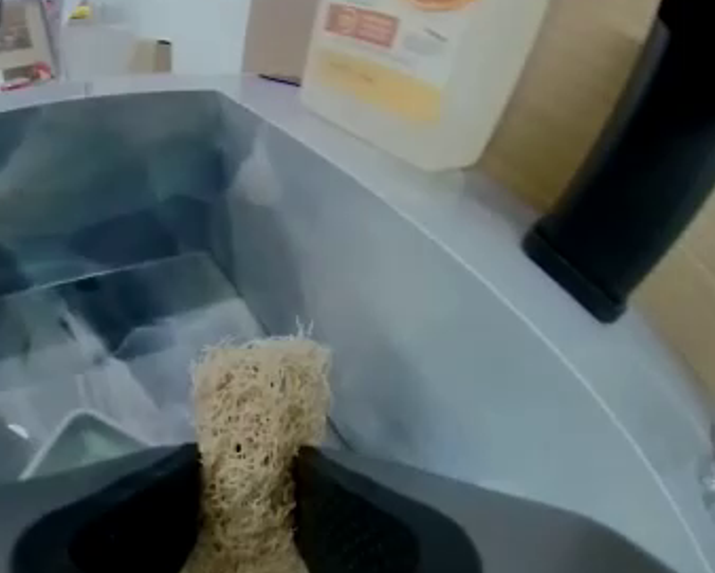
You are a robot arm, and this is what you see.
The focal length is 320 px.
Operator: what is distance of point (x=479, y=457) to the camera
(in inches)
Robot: Around 5 in.
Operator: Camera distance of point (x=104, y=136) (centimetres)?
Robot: The depth is 13 cm.
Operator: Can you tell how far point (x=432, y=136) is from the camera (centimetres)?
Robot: Estimated at 14 cm.
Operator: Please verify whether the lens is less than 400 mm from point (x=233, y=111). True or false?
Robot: True
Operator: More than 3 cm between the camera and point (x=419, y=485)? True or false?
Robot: True
